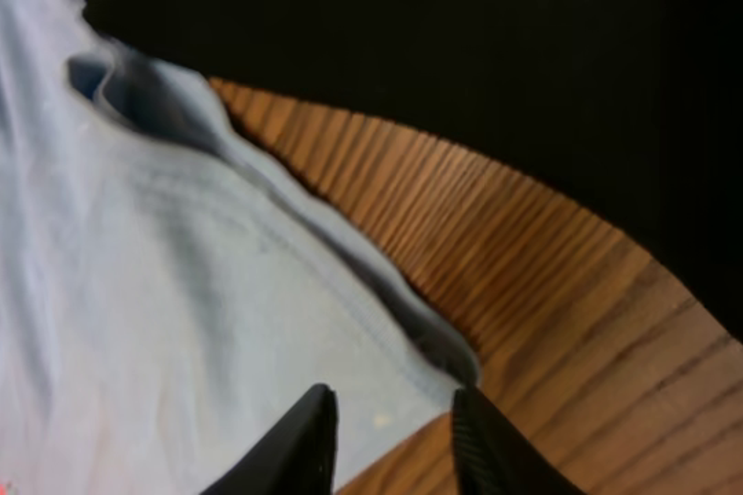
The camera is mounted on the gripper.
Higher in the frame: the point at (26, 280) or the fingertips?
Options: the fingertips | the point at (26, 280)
the point at (26, 280)
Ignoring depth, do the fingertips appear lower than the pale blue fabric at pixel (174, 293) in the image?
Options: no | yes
yes
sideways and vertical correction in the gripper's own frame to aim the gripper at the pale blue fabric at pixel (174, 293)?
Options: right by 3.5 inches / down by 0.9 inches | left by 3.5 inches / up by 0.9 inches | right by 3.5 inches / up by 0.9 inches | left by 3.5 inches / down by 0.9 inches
left by 3.5 inches / down by 0.9 inches
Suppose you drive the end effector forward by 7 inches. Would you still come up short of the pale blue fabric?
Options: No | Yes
No
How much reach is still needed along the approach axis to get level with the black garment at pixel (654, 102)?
0.9 inches
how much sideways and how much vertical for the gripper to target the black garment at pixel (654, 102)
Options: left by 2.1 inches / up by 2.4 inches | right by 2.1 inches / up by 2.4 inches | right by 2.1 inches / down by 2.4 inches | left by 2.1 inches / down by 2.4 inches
right by 2.1 inches / up by 2.4 inches
